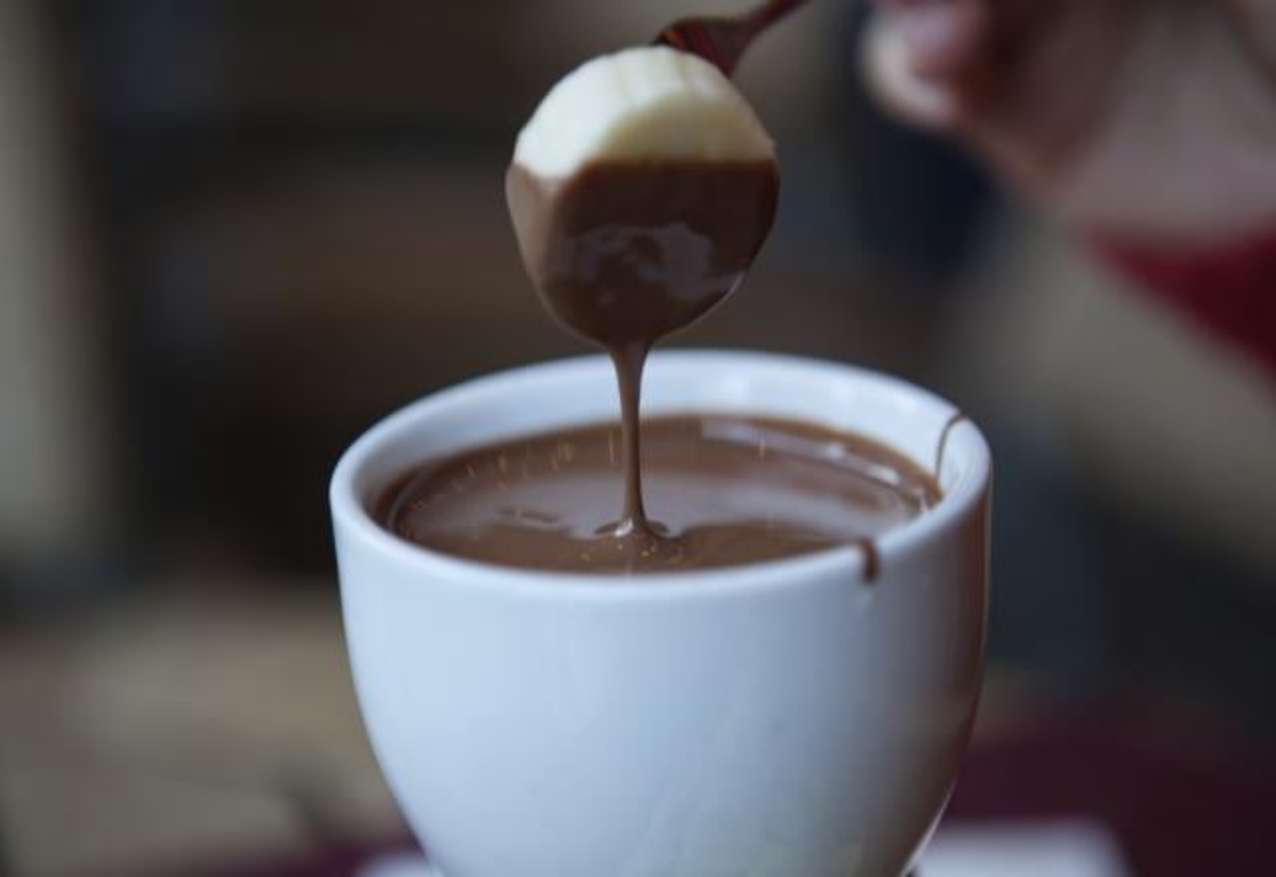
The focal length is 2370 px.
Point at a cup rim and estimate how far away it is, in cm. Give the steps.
Location: (646, 583)
Edges: (329, 499), (987, 481)
Span in pixels = √((987 - 329)² + (499 - 481)²) = 658 px
Physical span ≈ 7.7 cm
Distance = focal length · physical span / span in pixels = 2370 · 7.7 / 658 = 27.7 cm
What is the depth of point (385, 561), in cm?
28.4
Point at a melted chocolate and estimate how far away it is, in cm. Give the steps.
Location: (684, 495)
Edges: (373, 511), (936, 487)
Span in pixels = √((936 - 373)² + (511 - 487)²) = 564 px
Physical span ≈ 7.7 cm
Distance = focal length · physical span / span in pixels = 2370 · 7.7 / 564 = 32.4 cm
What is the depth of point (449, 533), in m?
0.315
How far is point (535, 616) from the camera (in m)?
0.272
